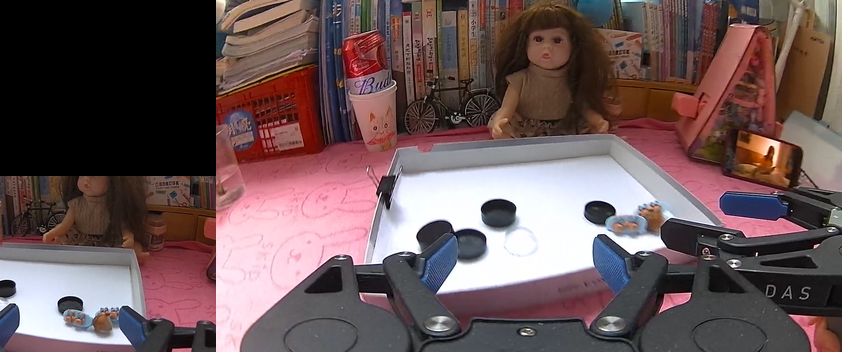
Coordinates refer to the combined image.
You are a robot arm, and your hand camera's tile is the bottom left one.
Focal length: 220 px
**Question:** i need the depth for the small blue bear charm seen at 77,318
No need to be exact. Reply in plain English.
**Answer:** Depth: 25 cm.

**Question:** Estimate depth: point 92,298. No need to be exact. Reply in plain English.
**Answer:** Close to 30 cm.

**Question:** Tell me how far into the scene point 201,262 sits, measured from the camera. No need to be exact. Reply in plain English.
**Answer:** Roughly 44 cm.

